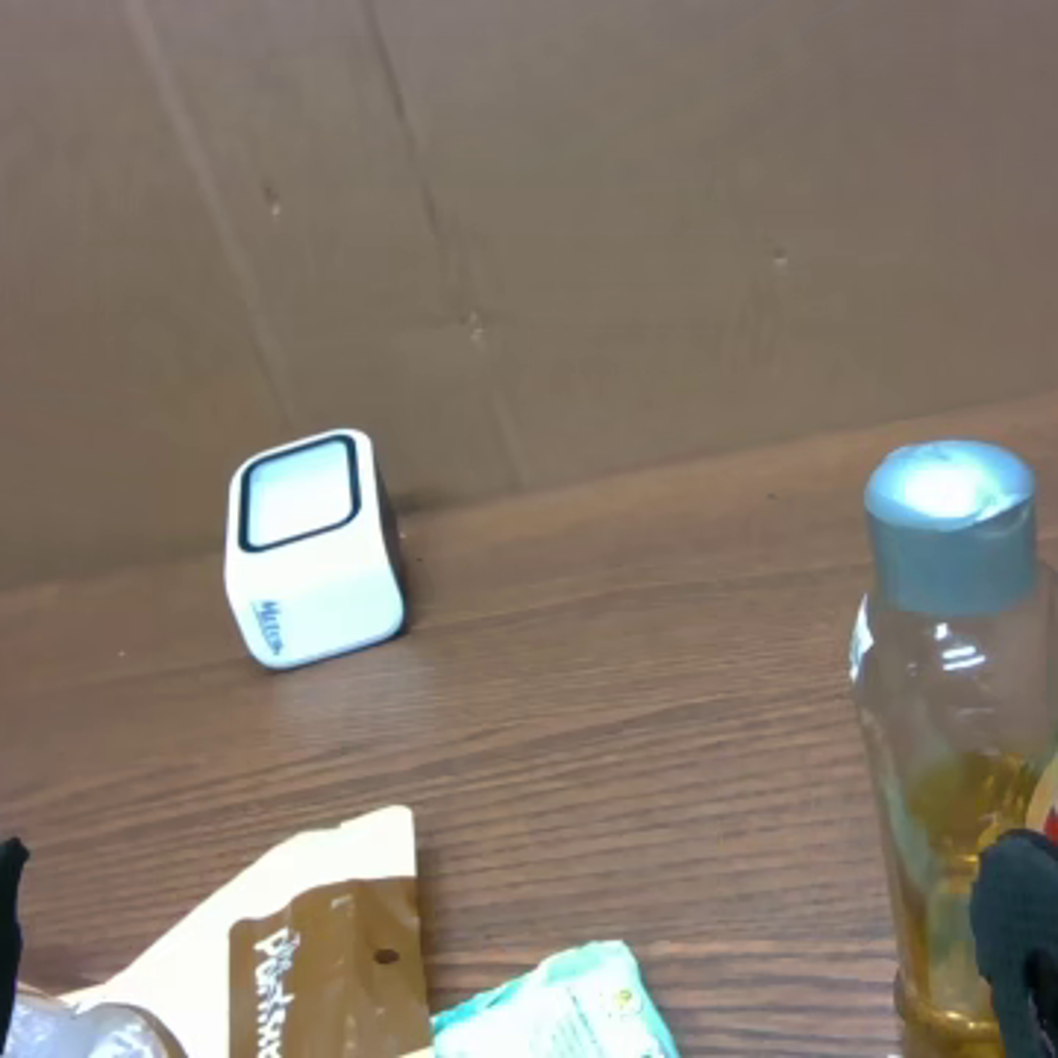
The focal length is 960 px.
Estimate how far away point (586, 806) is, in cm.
36.5
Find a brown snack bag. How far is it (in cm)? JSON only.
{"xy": [283, 974], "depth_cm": 28.7}
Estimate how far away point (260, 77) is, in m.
0.561
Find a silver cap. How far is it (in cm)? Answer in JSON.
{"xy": [950, 504], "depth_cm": 17.8}
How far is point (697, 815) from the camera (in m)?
0.344
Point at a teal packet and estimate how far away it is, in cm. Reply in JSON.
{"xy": [571, 1012], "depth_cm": 26.0}
